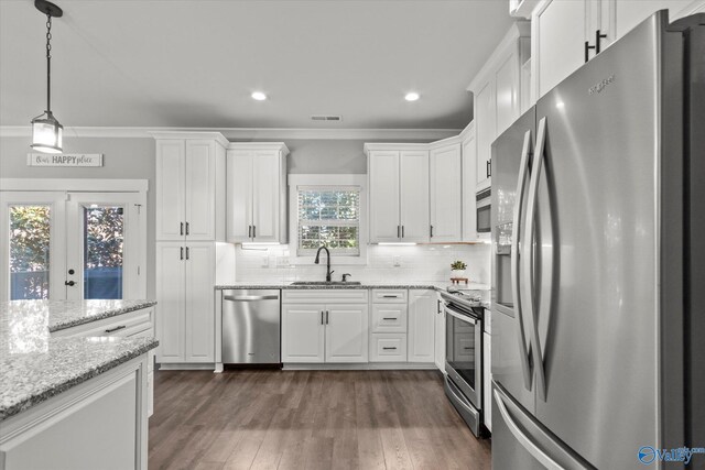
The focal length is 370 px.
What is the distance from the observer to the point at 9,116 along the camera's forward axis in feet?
13.5

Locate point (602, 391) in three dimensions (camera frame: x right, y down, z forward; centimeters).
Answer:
(60, 38, 88)

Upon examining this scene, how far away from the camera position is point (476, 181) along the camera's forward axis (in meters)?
3.22

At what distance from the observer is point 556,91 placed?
107 centimetres

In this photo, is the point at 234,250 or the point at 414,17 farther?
the point at 234,250

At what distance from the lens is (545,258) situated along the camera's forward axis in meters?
1.08

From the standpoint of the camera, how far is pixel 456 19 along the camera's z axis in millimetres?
2361

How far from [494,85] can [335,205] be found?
7.68ft

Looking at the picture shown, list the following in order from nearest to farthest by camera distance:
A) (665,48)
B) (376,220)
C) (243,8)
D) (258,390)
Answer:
1. (665,48)
2. (243,8)
3. (258,390)
4. (376,220)

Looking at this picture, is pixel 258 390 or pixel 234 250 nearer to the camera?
pixel 258 390

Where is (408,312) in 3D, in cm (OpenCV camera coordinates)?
(60, 83, 393)

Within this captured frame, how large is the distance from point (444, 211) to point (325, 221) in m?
1.46

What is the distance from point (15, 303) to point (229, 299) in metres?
1.83

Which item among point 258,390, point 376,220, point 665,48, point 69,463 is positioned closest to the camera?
point 665,48

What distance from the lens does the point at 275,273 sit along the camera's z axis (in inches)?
178

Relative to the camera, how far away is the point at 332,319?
3.90m

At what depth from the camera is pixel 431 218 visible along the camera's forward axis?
163 inches

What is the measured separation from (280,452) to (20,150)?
4.90 m

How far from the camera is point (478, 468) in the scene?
7.04ft

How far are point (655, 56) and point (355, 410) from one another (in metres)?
2.87

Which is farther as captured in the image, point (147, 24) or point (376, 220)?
point (376, 220)

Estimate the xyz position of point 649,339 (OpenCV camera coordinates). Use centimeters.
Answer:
(61, 22, 75)

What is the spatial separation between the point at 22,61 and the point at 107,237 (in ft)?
7.03
